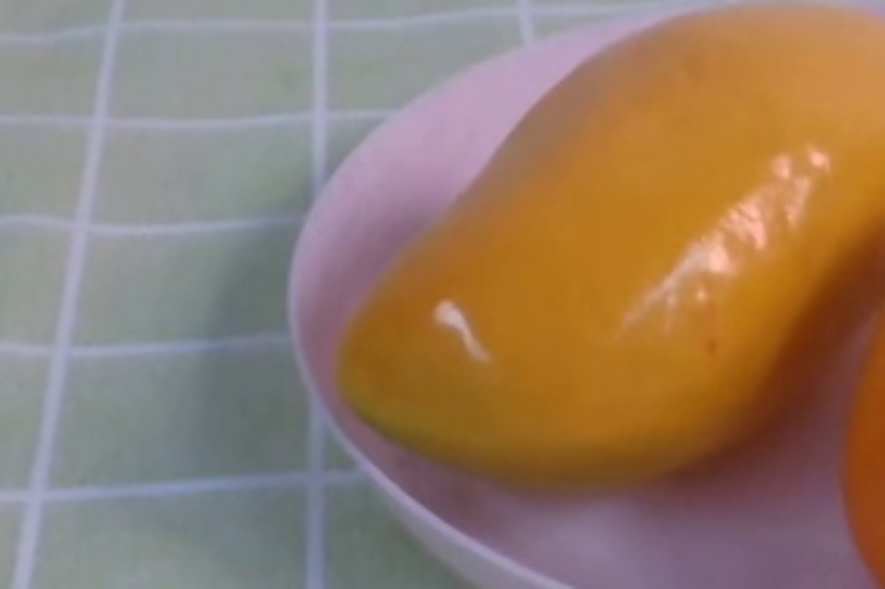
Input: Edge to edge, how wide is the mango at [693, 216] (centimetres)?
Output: 6.3
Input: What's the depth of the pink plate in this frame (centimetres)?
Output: 29.0
